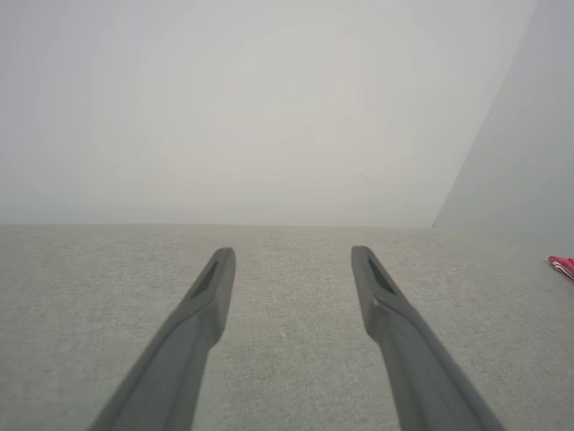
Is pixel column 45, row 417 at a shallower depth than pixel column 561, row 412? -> yes
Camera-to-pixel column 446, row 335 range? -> 240 millimeters
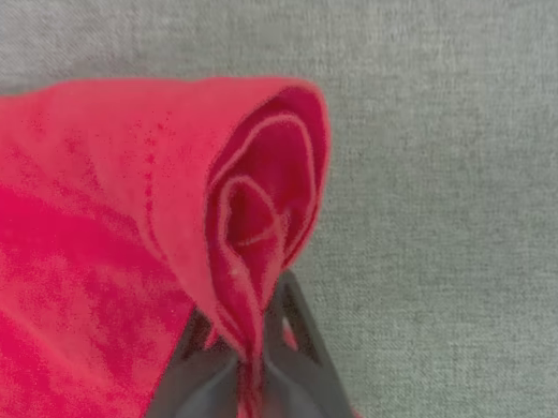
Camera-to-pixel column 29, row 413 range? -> 152 millimeters
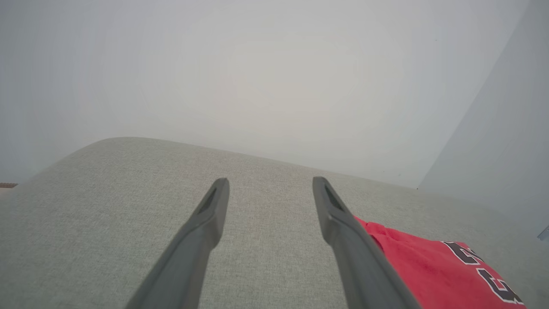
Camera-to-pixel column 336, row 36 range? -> 517 millimeters
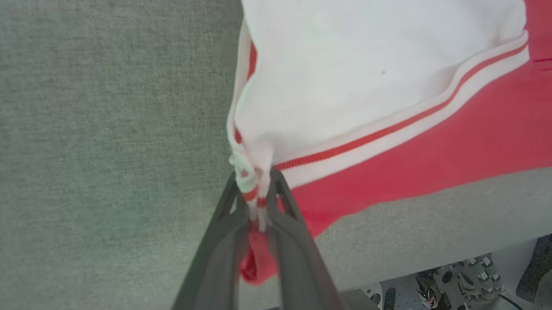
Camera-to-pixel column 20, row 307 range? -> 128 millimeters
